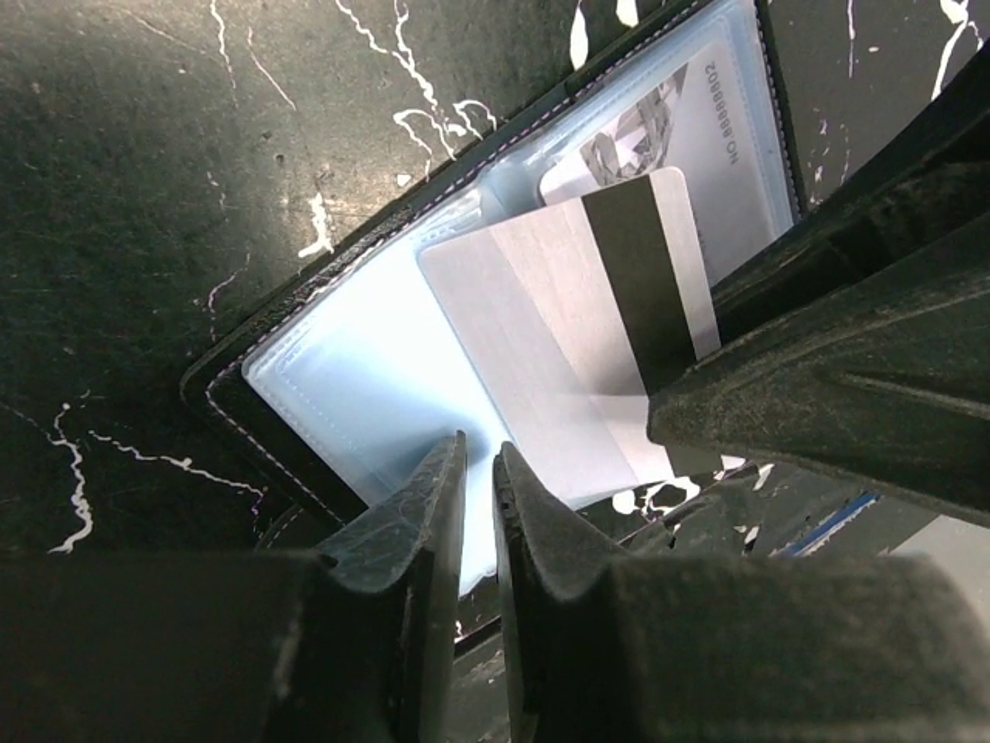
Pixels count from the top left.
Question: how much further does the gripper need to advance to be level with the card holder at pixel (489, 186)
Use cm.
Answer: 3.0

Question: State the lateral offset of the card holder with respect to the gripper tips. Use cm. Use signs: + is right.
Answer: 0.3

